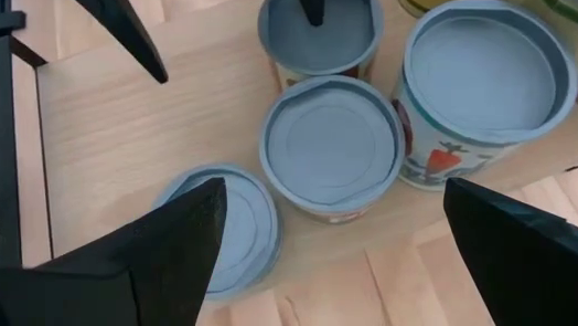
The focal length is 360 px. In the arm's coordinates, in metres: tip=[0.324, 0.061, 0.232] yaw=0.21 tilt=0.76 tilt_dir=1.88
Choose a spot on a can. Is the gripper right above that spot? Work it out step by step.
Can: at (332, 150)
Going straight down, the gripper lands at: (342, 213)
Offset right in the picture ≈ -0.004 m
Offset up in the picture ≈ 0.029 m
Picture right, in the arm's axes = (cos(yaw), sin(yaw)) = (cos(0.21), sin(0.21)) = (0.978, 0.208)
Picture up, in the arm's axes = (-sin(yaw), cos(yaw)) = (-0.208, 0.978)
Move = offset right × picture right + offset up × picture up = -0.004 × (0.978, 0.208) + 0.029 × (-0.208, 0.978) = (-0.010, 0.028) m
Goal = tip + move = (0.324, 0.061) + (-0.010, 0.028) = (0.314, 0.089) m
Distance to move = √((-0.010)² + 0.028²) = 0.030 m
Lined up (within 0.02 m)? 0.030 ≥ 0.02, so no
